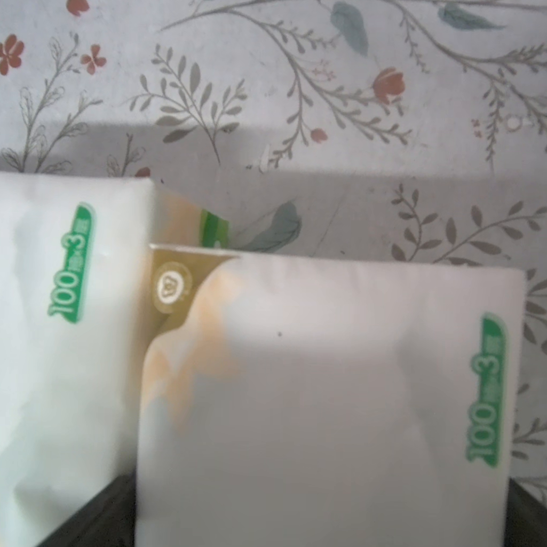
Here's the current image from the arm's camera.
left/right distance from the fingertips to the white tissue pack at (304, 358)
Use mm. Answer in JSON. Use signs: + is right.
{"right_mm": -2}
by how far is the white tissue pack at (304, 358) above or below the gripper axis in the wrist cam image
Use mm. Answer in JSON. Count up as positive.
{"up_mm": 42}
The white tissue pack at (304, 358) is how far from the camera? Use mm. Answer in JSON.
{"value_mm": 76}
